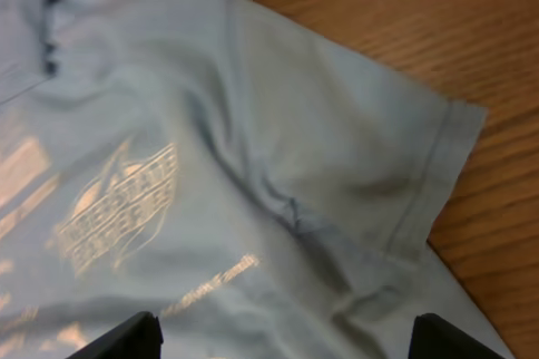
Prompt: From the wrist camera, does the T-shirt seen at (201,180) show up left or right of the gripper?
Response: left

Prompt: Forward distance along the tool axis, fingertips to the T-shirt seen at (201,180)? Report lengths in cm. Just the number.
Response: 13.2

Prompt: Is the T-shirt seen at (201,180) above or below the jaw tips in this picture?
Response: above

